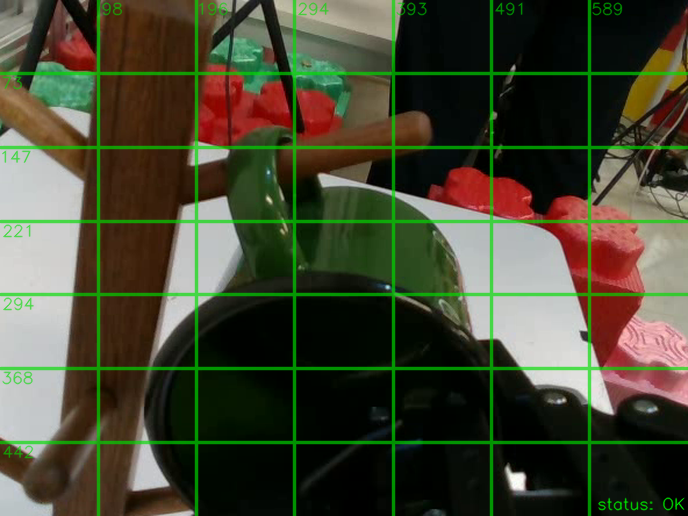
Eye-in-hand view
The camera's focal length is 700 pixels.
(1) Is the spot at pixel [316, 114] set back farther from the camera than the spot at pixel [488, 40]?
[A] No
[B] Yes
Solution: [B]
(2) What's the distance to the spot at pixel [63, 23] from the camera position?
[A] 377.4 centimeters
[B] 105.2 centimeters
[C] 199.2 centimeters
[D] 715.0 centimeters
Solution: [B]
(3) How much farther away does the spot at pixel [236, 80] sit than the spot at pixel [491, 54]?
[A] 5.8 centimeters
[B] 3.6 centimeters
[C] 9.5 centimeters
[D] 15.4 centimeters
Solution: [D]
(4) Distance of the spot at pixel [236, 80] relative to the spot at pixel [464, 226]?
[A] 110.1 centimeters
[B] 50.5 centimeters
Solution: [B]
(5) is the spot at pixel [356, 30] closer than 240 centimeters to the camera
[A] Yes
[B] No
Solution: [A]
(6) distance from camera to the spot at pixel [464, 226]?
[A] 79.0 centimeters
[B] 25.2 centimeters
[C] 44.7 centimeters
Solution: [A]
